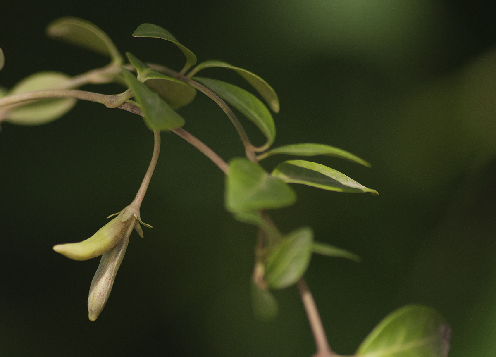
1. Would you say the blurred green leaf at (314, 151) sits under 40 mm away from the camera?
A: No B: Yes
A
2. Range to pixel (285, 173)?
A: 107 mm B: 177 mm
A
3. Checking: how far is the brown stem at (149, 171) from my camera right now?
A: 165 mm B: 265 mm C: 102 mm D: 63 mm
C
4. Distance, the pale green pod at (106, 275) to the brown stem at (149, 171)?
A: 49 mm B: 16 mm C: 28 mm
C
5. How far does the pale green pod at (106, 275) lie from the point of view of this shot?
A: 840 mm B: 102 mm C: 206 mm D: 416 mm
B
